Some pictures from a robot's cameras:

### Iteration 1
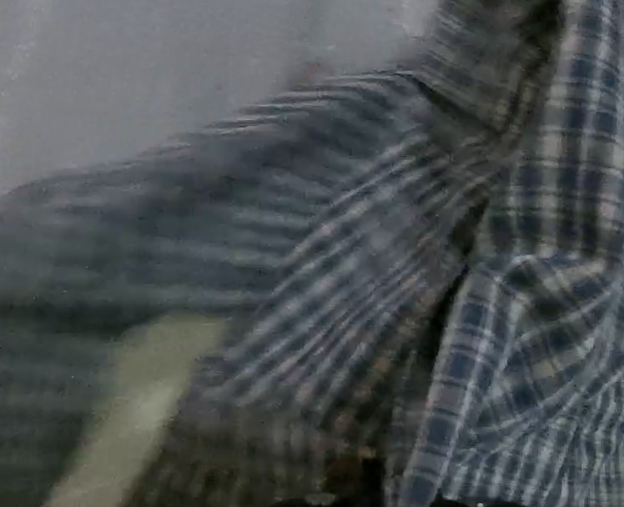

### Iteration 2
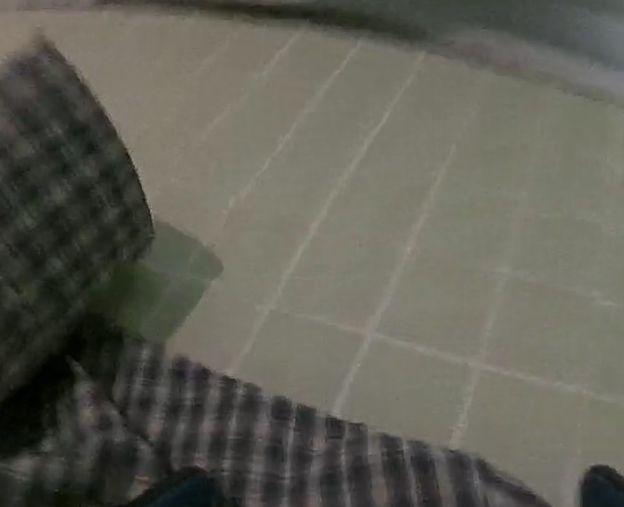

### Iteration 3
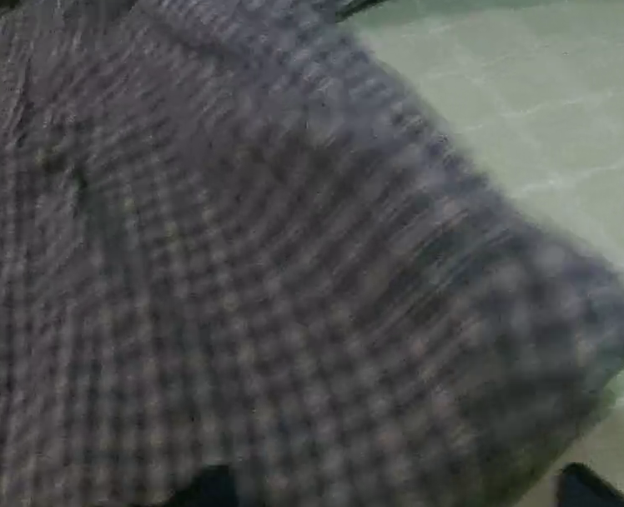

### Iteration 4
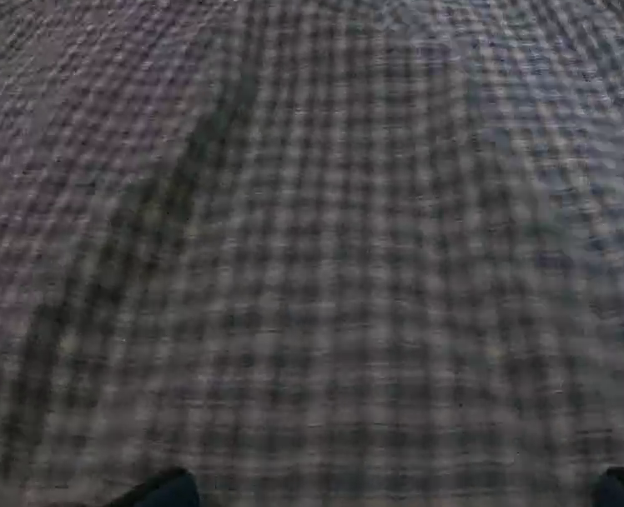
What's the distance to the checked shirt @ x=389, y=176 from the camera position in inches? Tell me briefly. About 8.7 inches.
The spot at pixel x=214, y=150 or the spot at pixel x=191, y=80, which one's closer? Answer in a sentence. That's the spot at pixel x=214, y=150.
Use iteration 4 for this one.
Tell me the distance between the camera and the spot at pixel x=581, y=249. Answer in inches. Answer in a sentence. The spot at pixel x=581, y=249 sits about 7.4 inches away.
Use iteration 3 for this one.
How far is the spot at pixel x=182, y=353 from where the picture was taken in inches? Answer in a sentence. The spot at pixel x=182, y=353 sits about 7.9 inches away.
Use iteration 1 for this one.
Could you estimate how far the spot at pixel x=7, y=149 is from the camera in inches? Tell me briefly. Approximately 18.9 inches.
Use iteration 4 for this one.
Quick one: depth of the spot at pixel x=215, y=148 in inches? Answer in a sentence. That's 9.3 inches.
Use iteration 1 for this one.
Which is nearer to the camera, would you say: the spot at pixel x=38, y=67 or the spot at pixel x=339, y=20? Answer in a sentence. The nearer one is the spot at pixel x=38, y=67.
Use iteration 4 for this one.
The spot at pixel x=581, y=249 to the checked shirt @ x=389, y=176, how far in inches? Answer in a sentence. The distance is about 2.9 inches.
